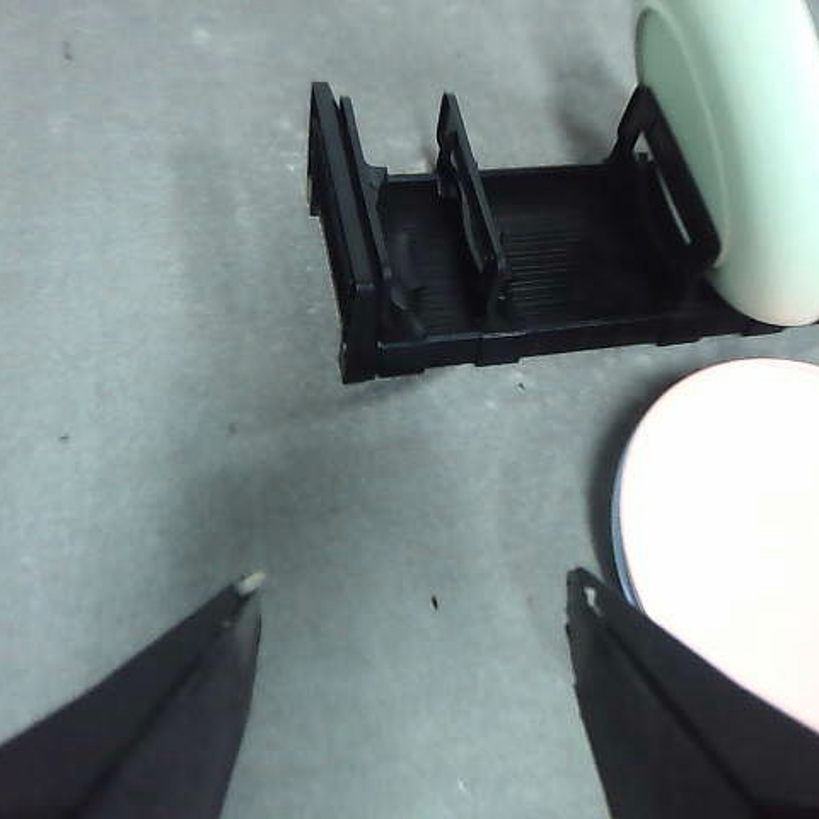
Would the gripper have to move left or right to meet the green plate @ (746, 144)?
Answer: right
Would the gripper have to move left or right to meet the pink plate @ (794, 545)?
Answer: right
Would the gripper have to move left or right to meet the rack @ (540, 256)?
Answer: right
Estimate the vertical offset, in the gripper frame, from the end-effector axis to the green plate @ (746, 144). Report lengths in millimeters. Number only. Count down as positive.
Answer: -63
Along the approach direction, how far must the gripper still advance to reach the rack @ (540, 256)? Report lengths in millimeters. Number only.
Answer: 325
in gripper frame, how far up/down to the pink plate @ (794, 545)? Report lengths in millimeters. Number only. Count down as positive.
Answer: 121
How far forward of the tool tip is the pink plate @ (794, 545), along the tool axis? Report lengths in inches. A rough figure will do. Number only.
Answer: 9
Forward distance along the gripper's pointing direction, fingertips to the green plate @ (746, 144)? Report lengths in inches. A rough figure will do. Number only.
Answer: 8
